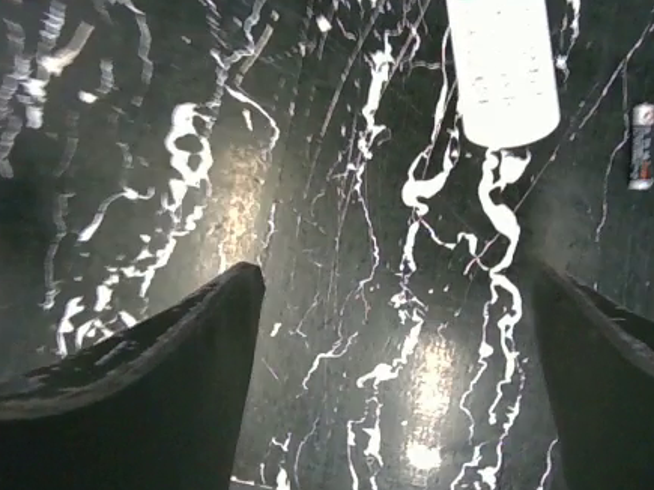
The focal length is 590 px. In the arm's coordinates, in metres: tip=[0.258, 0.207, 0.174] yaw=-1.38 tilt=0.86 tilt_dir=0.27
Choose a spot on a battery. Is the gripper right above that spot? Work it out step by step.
Battery: pixel (644, 114)
Going straight down, the gripper lands at: (431, 236)
Error right in the picture ~ 0.108 m
Error up in the picture ~ 0.062 m
Picture right, in the arm's axes = (cos(yaw), sin(yaw)) = (cos(-1.38), sin(-1.38)) = (0.190, -0.982)
Picture up, in the arm's axes = (-sin(yaw), cos(yaw)) = (0.982, 0.190)
Move = error right * picture right + error up * picture up = 0.108 * (0.190, -0.982) + 0.062 * (0.982, 0.190) = (0.081, -0.094) m
New position = tip + move = (0.258, 0.207) + (0.081, -0.094) = (0.339, 0.113) m
Distance to move = sqrt(0.081**2 + (-0.094)**2) = 0.124 m
Lined up (within 0.02 m)? 0.124 >= 0.02, so no
